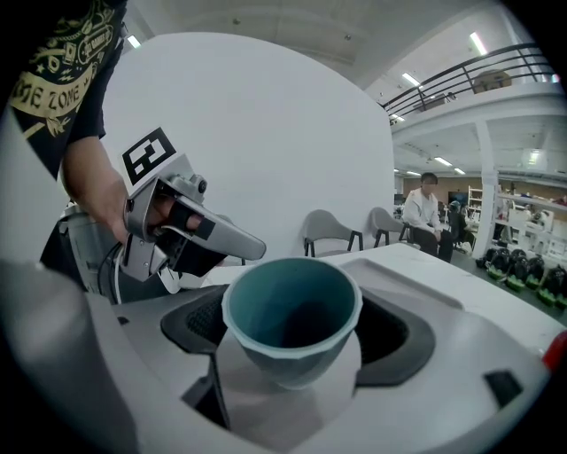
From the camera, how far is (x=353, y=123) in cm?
111.6

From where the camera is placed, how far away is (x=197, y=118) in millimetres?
869

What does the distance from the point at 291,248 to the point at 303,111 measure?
1315mm

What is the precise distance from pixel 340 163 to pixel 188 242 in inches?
53.92

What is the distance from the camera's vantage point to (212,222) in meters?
0.13

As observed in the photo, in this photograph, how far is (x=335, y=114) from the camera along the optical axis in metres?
1.07

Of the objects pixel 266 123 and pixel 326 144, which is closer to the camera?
pixel 266 123

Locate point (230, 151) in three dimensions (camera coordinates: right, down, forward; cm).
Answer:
(-46.9, -62.4, 100.3)

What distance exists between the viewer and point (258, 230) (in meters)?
1.18

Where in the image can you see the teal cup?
(292, 297)

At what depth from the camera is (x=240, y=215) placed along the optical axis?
1125mm

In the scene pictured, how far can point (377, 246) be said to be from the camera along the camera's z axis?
3.849 feet

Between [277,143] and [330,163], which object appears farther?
[330,163]

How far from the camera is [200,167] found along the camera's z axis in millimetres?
981

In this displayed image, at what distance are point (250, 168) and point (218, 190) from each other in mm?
332

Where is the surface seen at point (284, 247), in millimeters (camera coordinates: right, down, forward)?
(-12, 218, 1246)

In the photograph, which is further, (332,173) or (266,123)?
(332,173)

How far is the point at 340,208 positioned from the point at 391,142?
1.12 meters
